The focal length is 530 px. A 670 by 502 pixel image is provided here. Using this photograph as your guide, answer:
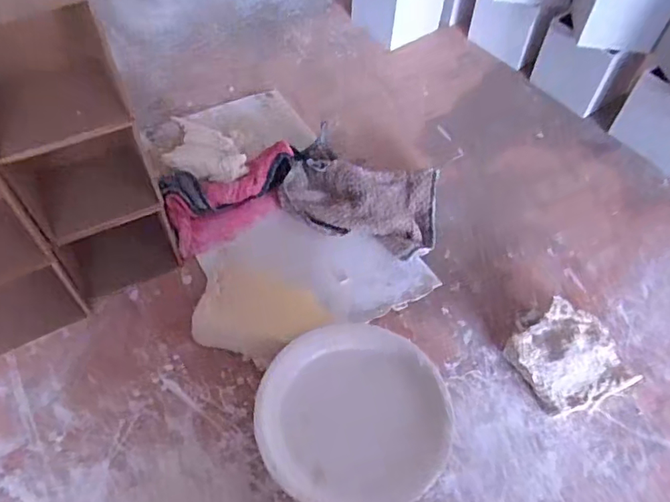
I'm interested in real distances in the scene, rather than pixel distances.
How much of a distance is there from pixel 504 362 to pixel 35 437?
47.8 cm

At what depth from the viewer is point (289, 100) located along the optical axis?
82.3cm

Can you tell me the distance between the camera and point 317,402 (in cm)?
48.4

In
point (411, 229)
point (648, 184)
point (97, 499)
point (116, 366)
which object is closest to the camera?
point (97, 499)

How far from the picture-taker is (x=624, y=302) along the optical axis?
0.623 m

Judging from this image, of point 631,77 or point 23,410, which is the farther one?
point 631,77

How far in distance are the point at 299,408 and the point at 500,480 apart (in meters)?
0.202

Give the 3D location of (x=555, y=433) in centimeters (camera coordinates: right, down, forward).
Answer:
(22.0, 18.2, 52.7)

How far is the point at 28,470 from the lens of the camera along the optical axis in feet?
1.613

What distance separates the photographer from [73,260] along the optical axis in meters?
0.583

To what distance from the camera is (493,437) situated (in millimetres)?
522

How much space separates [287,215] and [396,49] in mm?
443

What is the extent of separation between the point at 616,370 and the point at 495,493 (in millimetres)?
182

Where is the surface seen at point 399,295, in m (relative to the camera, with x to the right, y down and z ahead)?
(0.075, 0.051, 0.612)

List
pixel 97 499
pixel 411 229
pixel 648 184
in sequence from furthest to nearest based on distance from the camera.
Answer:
pixel 648 184 → pixel 411 229 → pixel 97 499

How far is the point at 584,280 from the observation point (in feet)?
2.099

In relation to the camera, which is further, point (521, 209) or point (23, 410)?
point (521, 209)

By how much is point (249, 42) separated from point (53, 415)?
2.127 ft

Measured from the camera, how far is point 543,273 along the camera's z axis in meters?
0.644

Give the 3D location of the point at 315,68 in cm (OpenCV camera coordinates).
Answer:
(-3.2, -30.4, 87.9)

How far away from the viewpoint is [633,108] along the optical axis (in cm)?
76.9

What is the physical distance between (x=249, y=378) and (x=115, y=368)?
5.55 inches

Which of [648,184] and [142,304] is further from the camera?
[648,184]
